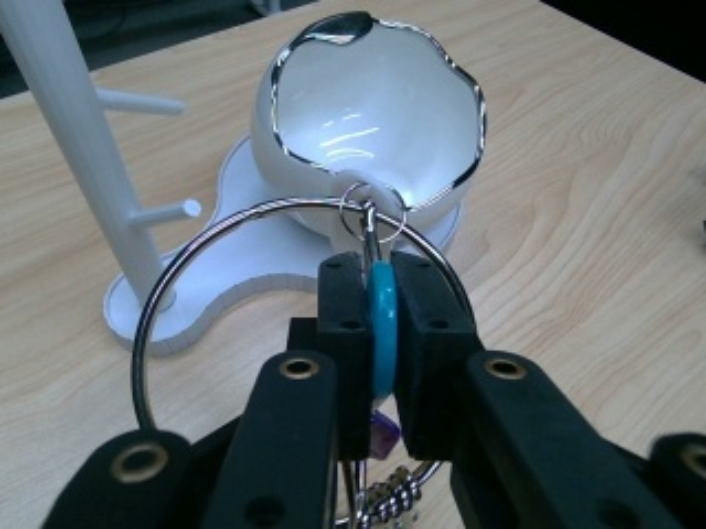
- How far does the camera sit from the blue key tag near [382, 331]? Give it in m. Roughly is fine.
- 0.09 m
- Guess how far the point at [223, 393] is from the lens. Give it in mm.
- 251 mm
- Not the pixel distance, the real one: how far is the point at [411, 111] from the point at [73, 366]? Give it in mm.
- 253 mm
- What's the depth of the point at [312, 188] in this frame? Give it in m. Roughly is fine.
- 0.24 m
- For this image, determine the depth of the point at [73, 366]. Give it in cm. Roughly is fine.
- 25 cm
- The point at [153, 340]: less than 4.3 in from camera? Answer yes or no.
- No
